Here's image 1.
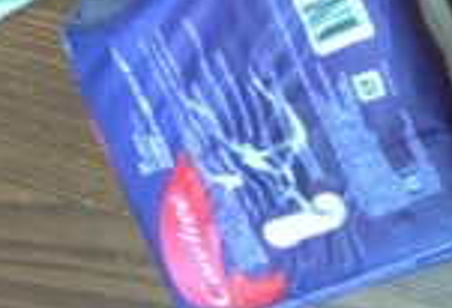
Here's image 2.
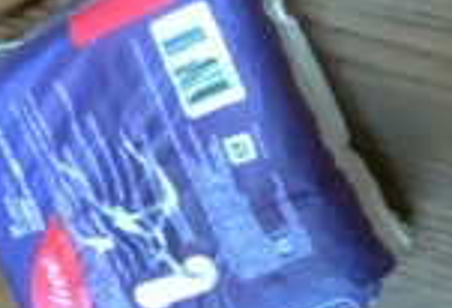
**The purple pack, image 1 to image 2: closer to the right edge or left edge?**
Left edge.

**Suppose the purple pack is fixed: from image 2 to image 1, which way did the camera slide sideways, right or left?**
Left.

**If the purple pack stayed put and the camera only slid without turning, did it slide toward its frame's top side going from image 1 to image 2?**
Yes.

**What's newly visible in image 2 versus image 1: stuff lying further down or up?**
Up.

